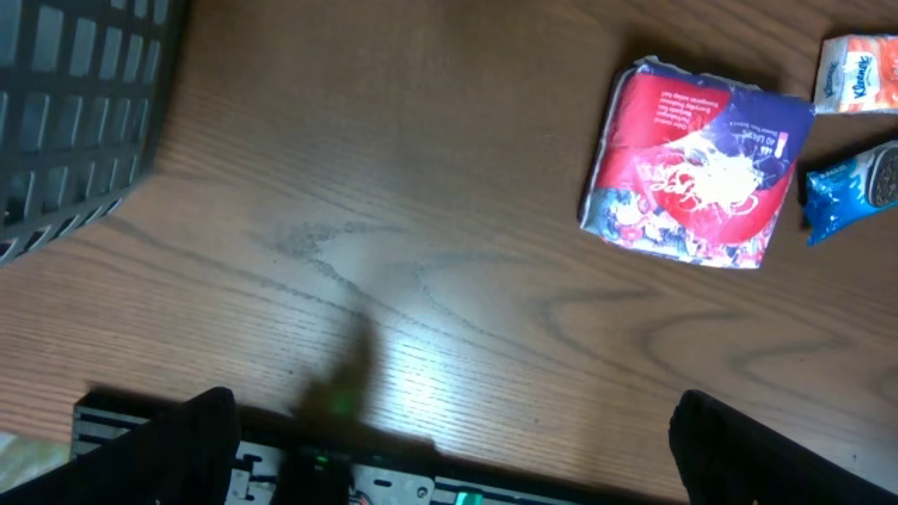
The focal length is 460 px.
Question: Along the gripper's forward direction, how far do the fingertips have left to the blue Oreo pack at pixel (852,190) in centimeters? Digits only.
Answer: 26.5

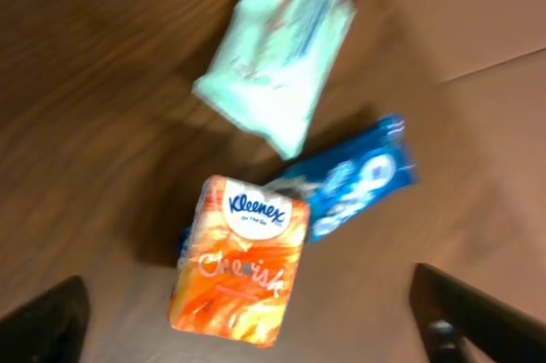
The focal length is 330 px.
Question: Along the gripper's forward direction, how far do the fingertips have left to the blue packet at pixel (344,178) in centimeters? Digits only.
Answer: 14.3

